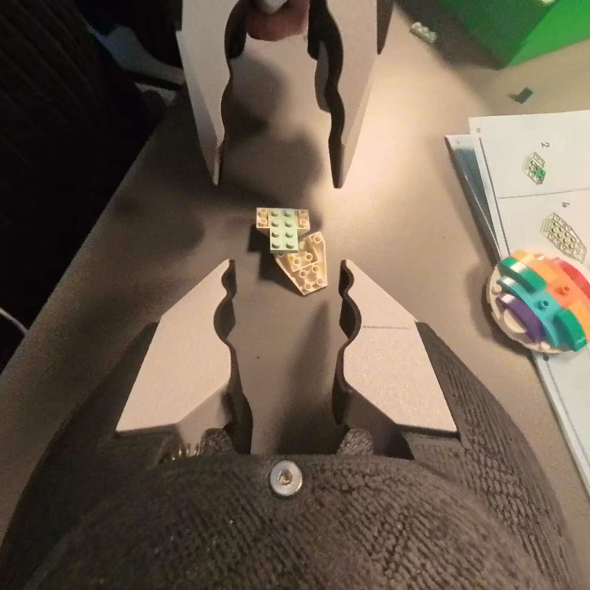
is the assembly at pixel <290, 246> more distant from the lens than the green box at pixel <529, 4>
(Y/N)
N
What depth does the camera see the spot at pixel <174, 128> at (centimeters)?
approximately 19 cm
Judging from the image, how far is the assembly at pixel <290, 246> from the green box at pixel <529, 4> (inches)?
approximately 10 in
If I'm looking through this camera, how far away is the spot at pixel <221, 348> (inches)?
approximately 3 in
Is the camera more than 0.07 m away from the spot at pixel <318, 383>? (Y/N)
Y
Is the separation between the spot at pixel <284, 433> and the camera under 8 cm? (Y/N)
N
